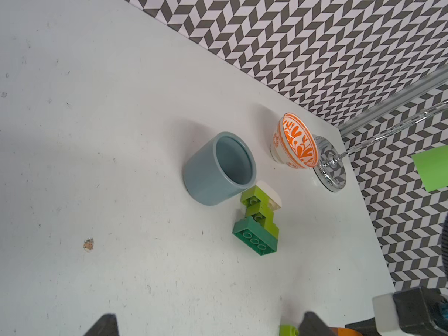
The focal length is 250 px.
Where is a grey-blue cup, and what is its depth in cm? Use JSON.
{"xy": [213, 171], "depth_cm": 30.6}
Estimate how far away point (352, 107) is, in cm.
77.9
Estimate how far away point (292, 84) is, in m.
0.658
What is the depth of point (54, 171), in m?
0.255
